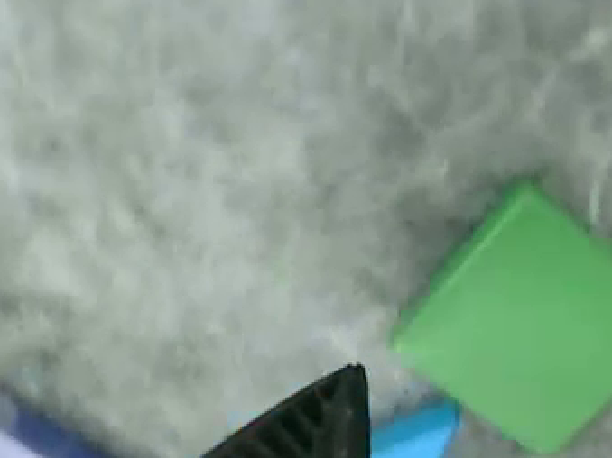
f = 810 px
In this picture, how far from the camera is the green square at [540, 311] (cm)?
13cm
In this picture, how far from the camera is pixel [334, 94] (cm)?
13cm
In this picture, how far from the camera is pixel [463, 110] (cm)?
12cm
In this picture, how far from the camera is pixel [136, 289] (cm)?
14cm
